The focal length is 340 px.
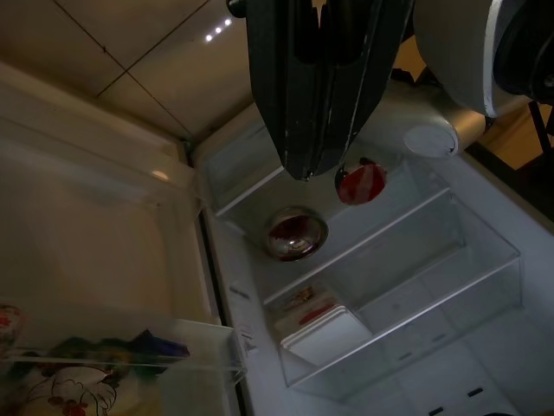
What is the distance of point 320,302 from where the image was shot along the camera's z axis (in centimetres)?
68.2

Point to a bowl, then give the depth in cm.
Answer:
(297, 232), 84.0 cm

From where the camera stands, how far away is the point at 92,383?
0.323 m

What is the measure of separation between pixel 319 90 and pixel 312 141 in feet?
0.046

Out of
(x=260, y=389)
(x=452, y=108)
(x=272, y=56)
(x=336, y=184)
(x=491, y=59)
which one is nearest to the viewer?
(x=272, y=56)

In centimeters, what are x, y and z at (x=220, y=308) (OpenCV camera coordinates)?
(-10.4, 17.3, 62.5)

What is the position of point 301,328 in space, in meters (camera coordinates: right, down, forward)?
(0.047, 0.223, 0.666)

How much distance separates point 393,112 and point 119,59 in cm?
70.3

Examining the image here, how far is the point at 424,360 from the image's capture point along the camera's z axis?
30.28 inches

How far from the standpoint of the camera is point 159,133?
0.878 m

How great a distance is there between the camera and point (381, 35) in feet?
0.219

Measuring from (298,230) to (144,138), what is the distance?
447mm

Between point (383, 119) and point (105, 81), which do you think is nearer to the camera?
point (383, 119)

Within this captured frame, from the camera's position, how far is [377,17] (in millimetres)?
65

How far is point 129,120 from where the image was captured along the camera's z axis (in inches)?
33.37

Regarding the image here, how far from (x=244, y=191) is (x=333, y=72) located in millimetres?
719

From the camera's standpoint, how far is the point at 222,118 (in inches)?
37.75
